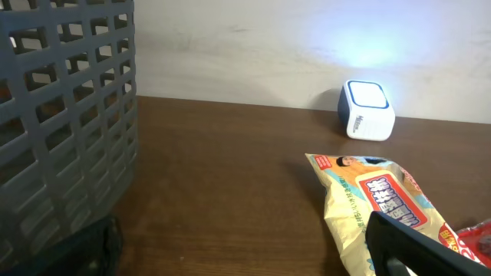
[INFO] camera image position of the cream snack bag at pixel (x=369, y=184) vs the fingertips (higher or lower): higher
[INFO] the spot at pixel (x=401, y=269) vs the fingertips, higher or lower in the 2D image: lower
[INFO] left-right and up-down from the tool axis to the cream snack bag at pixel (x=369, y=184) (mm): right: 155; down: 117
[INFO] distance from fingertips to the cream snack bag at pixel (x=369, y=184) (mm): 268
